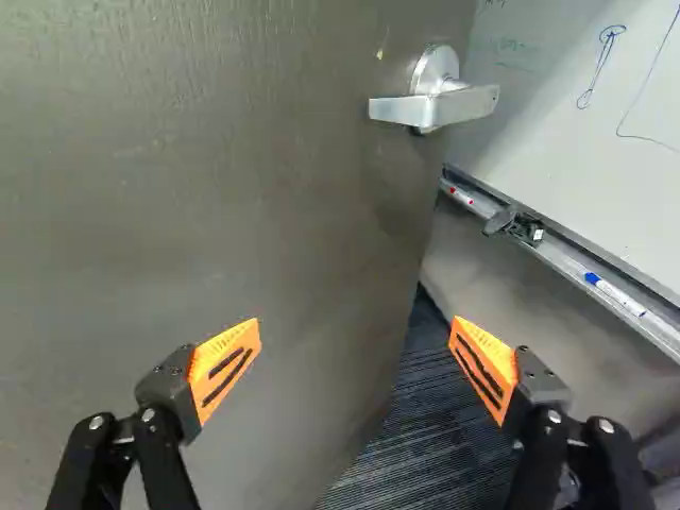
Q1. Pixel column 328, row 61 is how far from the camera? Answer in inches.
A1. 8.0 inches

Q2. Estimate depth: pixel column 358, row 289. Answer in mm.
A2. 396 millimetres

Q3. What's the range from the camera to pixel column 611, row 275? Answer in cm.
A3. 53.8 centimetres

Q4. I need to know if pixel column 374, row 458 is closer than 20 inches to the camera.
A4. Nope

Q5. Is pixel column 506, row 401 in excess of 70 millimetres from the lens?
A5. Yep

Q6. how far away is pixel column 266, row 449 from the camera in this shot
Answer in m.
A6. 0.421 metres

